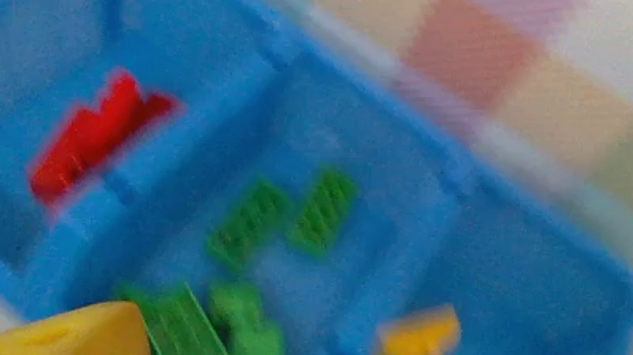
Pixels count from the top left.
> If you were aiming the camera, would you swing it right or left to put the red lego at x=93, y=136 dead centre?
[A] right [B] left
B
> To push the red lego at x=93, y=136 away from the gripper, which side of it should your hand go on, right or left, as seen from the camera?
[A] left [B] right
B
